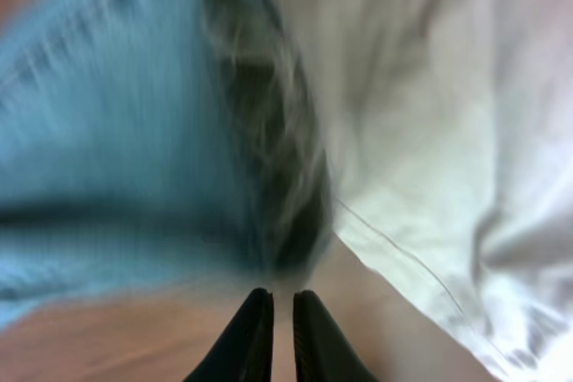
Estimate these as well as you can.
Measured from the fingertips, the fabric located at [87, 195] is 5.9 in away.
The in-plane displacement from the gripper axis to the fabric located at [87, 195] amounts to 4.1 in left and 0.9 in down.
